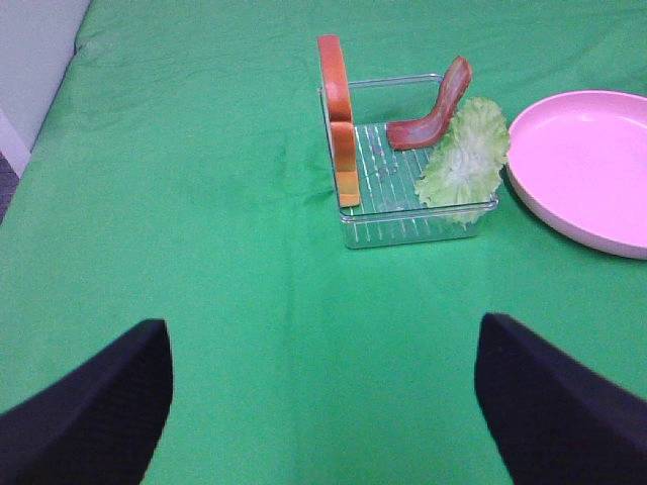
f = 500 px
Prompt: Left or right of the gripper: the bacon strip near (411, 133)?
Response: right

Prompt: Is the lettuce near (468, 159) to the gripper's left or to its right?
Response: right

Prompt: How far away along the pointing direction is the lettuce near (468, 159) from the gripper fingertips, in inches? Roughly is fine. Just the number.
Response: 14

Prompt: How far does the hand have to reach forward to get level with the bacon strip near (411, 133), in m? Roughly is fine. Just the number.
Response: 0.44

